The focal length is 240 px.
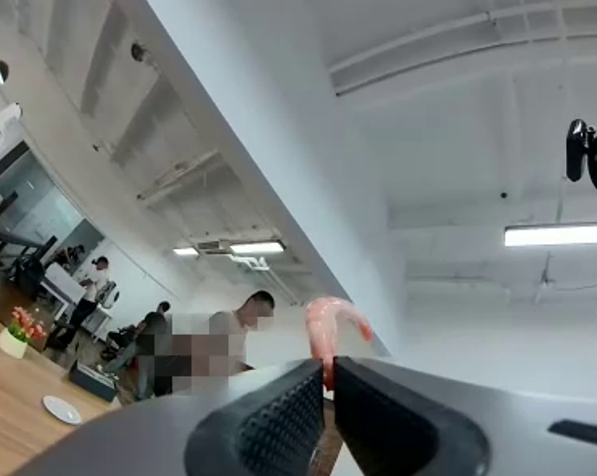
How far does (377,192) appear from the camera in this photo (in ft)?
8.25

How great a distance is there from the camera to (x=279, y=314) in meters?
4.52

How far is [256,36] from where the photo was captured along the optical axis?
1.33 m

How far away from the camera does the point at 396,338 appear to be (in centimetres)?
282.1

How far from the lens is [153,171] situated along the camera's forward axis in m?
4.74

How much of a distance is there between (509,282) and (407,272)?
1.34 m

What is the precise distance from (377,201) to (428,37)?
1.61m

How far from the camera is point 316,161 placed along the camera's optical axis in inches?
68.36

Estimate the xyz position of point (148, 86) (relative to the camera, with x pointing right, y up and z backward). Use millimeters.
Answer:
(-2409, 2384, -3208)

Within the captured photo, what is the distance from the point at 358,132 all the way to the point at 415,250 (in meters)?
1.62

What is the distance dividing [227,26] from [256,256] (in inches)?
121.55

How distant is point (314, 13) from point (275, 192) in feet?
5.75

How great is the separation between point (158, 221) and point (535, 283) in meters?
7.87

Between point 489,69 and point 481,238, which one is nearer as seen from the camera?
point 489,69

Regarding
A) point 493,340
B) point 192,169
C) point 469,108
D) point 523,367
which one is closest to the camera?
point 469,108

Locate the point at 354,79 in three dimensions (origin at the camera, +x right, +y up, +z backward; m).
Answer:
(0.464, 1.375, -1.843)

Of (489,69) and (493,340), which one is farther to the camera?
(493,340)

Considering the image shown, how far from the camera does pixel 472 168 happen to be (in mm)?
1938

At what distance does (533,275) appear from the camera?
214.5 centimetres

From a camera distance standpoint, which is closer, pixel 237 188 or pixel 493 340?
pixel 493 340

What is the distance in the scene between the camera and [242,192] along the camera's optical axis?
12.423 feet

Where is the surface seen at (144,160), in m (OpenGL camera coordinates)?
(-3.288, 1.635, -4.635)

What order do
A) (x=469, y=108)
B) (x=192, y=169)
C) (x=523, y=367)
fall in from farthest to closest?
(x=192, y=169), (x=523, y=367), (x=469, y=108)
